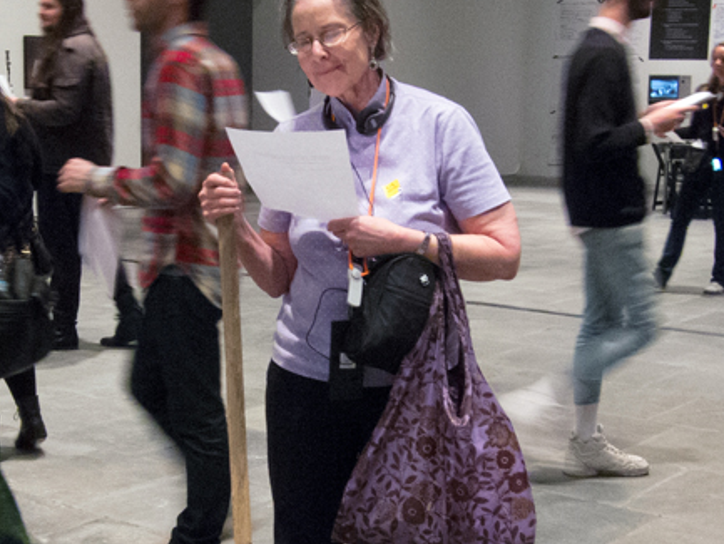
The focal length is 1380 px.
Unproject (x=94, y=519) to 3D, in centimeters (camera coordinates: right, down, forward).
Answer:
(-79, 73, 404)

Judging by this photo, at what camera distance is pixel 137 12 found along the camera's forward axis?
332 centimetres

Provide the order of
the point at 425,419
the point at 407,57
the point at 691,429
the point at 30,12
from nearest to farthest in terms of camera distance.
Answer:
1. the point at 425,419
2. the point at 691,429
3. the point at 30,12
4. the point at 407,57

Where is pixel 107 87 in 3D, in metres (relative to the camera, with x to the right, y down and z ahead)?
(-1.08, -0.78, 5.87)

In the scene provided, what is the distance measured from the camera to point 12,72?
1106cm

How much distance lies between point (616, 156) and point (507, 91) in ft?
42.6

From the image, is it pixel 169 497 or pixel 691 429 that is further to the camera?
pixel 691 429

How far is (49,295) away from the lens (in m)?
2.85

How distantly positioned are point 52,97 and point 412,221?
12.5 ft

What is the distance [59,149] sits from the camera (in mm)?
5953

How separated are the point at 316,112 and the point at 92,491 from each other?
2.23 meters

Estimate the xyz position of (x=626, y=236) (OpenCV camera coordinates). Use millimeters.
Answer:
(814, -106, 4340)

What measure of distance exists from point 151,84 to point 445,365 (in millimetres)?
1244

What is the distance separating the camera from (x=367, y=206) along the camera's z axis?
7.62ft

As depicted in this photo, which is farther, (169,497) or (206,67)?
(169,497)

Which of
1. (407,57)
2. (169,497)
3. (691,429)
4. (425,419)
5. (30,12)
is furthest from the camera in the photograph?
(407,57)

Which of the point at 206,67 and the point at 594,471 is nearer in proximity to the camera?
the point at 206,67

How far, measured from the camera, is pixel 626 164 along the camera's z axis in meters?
4.24

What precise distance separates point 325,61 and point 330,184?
0.27 meters

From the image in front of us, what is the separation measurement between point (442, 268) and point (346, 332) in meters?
0.19

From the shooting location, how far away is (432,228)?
2.35 metres

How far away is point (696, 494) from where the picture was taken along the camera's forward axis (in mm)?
4414

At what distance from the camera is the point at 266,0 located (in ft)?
47.1
